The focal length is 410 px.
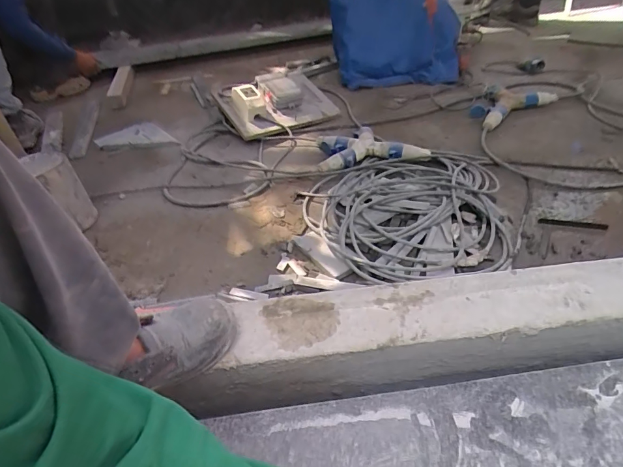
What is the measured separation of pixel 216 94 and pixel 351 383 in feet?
4.239

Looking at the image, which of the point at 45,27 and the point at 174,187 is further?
the point at 45,27

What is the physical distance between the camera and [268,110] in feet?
4.902

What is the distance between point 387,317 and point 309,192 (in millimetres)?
619

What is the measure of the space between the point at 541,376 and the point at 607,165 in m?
0.912

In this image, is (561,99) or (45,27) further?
(45,27)

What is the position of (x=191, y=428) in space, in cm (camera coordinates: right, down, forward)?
(-8.8, 14.2, 29.8)

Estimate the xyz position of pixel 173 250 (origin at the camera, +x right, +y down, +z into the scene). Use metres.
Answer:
(-0.347, 0.043, 1.022)

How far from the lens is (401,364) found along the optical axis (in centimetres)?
59.0

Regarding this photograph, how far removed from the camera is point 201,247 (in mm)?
1037

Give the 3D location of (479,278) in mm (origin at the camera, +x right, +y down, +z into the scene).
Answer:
(264, 70, 641)

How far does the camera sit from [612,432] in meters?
0.466

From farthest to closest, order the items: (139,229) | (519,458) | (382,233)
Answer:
1. (139,229)
2. (382,233)
3. (519,458)

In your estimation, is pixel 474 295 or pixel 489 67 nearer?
pixel 474 295

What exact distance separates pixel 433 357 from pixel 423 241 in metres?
0.397

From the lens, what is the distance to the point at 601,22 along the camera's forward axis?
7.122ft

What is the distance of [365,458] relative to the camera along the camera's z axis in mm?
463

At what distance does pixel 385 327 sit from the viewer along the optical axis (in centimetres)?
58.4

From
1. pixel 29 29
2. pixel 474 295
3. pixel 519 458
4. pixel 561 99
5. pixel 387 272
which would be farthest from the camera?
pixel 29 29

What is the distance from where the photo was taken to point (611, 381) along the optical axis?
20.01 inches

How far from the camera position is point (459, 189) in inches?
41.78

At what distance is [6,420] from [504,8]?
279.0 cm

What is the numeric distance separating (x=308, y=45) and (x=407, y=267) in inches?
67.03
